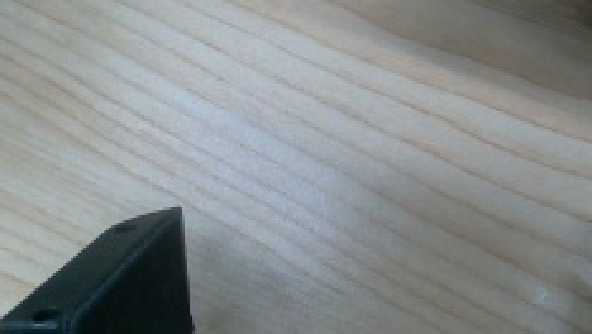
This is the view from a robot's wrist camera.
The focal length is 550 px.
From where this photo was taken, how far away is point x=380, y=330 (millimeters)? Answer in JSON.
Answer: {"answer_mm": 104}
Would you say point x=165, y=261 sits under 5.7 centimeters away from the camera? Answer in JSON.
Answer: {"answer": false}
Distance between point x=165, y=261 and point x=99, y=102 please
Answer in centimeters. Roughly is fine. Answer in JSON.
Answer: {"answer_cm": 7}
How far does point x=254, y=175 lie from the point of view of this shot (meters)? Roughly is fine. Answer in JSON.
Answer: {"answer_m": 0.13}
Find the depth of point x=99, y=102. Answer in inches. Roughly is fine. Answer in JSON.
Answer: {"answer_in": 6}
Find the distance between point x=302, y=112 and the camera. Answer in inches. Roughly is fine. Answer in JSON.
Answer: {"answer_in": 5}
